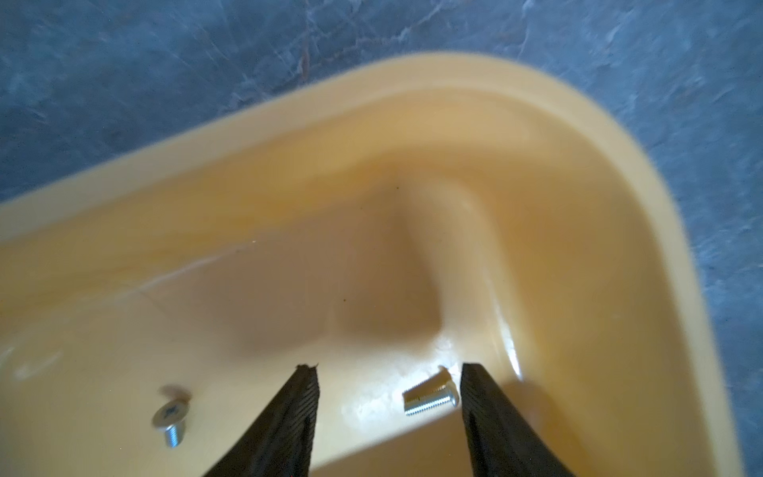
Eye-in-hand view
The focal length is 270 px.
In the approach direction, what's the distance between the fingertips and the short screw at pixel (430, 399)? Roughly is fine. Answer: About 1 centimeter.
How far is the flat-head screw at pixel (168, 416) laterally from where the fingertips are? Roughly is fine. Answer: From here, 9 centimeters left.
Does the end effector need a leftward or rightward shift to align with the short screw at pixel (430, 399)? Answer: Right, that's it.
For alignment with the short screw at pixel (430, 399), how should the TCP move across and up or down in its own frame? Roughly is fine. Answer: Go 2 centimeters right and 3 centimeters down.
